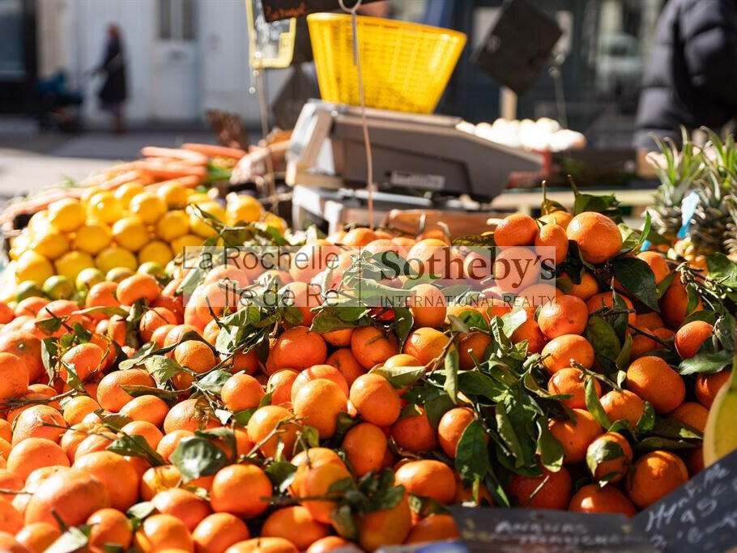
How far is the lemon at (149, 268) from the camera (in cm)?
244.1
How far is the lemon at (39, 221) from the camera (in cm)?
292.6
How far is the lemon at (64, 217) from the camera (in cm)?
276.6
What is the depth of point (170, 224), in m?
2.785
